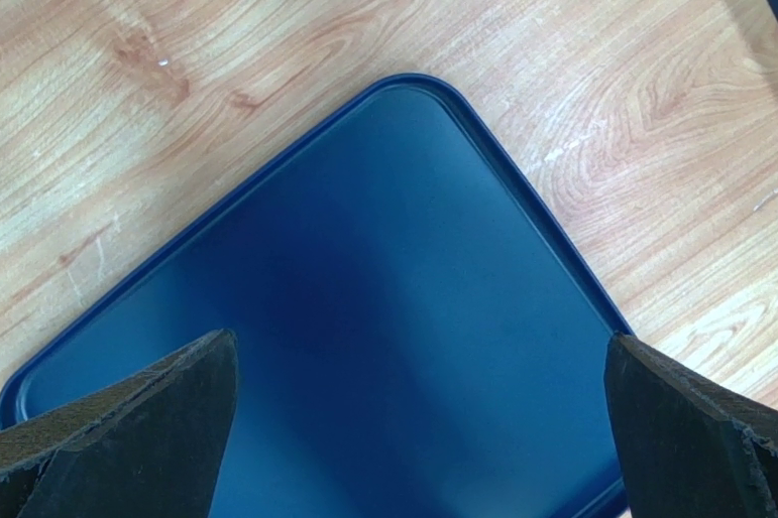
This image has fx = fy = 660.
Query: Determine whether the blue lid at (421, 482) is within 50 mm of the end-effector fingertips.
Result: no
